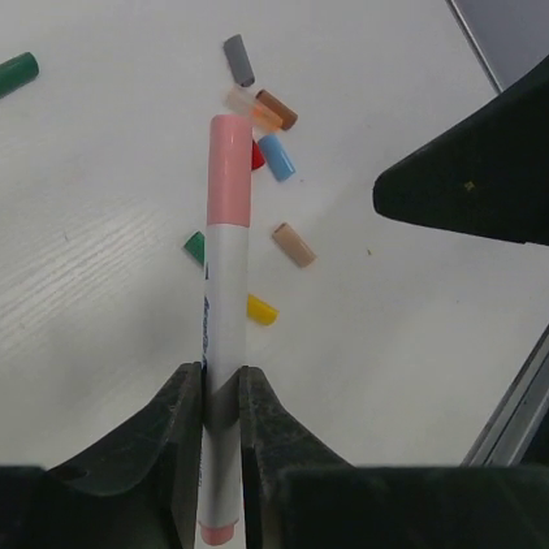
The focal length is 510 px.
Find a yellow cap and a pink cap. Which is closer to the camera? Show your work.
Yellow cap: pixel (262, 312), depth ≈ 30.7 cm
Pink cap: pixel (230, 130), depth ≈ 14.1 cm
Comparison: 14.1 < 30.7
Closer: pink cap
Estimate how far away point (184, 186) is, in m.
0.301
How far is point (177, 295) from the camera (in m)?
0.287
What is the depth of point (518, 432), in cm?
41.7
